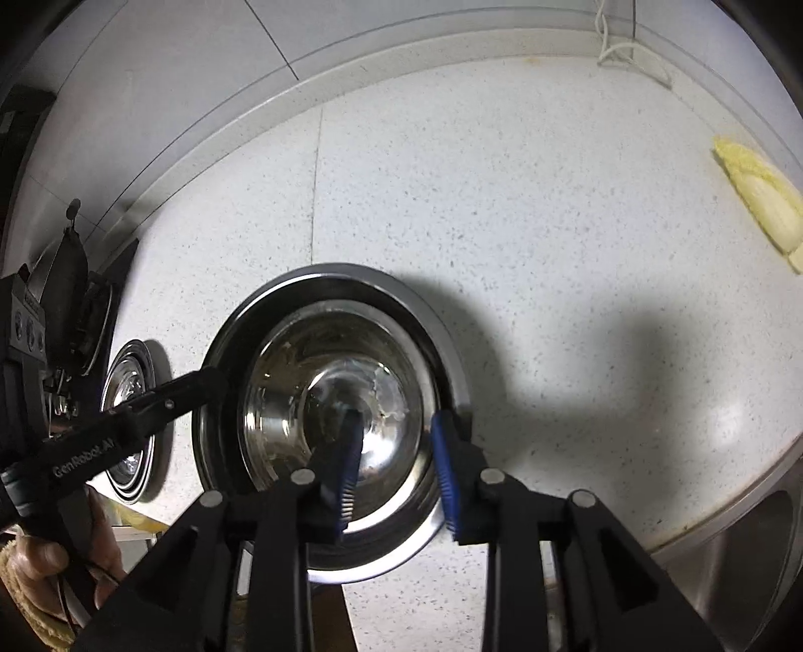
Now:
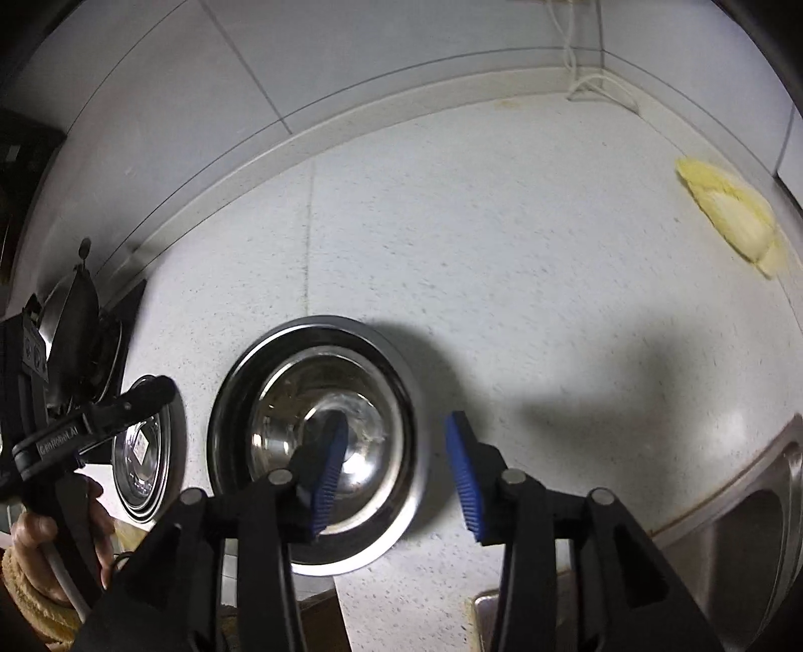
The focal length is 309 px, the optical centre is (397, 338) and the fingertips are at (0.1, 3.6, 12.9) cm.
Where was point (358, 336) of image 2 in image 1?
[377, 289]
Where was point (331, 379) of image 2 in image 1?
[341, 342]
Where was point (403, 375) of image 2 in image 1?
[435, 338]
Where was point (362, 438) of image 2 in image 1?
[378, 414]
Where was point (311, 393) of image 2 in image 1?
[315, 359]
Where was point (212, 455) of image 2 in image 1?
[198, 432]
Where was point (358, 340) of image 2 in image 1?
[377, 293]
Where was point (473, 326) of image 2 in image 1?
[510, 284]
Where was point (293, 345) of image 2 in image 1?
[296, 300]
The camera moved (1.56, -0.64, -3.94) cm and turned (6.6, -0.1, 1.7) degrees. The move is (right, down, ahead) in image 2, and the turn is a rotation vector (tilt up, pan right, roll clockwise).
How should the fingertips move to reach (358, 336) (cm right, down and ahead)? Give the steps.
In image 1: (377, 289)
Lens distortion: small
Corrected for the turn = (377, 289) rotated by (-6.6, 0.1, -1.7) degrees = (377, 326)
Disparity in x = 377 - 358 = 19 px
Pixels from centre = 377 - 397 = -20 px
Depth = (focal length * move right - pixels from centre * move ahead) / disparity = (309 * 1.56 - (-20) * (-3.94)) / 19 = (482.04 - 78.8) / 19 = 403.24 / 19 = 21.2 cm
Right of the camera = (x - centre x) * depth / focal length = (358 - 397) * 21.2 / 309 = -2.7 cm
Down from the camera = (y - centre y) * depth / focal length = (336 - 338) * 21.2 / 309 = -0.1 cm
Offset = (right, down, depth) - fingertips = (-2.7, -0.1, 21.2) - (0.1, 3.6, 12.9) = (-2.8, -3.7, 8.3) cm
If I closed now, would that point be between the fingertips? no
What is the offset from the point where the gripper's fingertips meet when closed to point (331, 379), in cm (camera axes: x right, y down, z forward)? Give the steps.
In image 1: (341, 342)
Lens distortion: too large to triangulate
Depth: about 22.3 cm
Right of the camera: about -4.9 cm
Down from the camera: about 3.1 cm
Offset = (right, down, depth) - fingertips = (-4.9, 3.1, 22.3) - (0.1, 3.6, 12.9) = (-5.0, -0.5, 9.4) cm
If I closed now, would that point be between the fingertips? no
